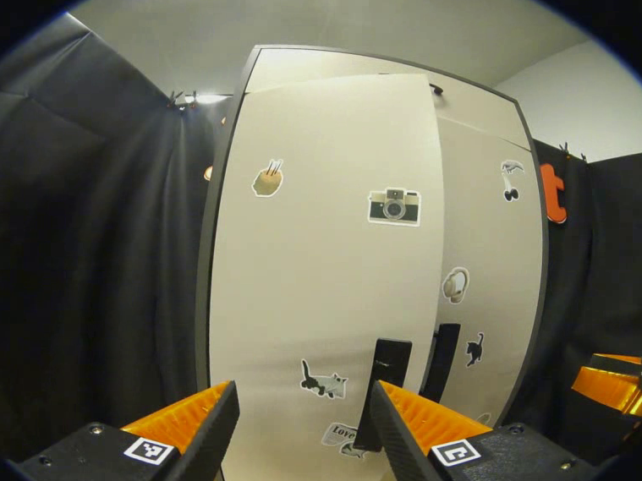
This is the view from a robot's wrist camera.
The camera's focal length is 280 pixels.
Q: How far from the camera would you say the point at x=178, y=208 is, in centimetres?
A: Around 85 cm.
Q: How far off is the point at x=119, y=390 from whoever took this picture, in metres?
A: It's 0.49 m away.
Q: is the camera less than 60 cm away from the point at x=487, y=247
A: Yes
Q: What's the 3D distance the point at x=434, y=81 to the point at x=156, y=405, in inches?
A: 48 in or so.
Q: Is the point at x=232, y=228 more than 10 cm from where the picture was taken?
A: Yes
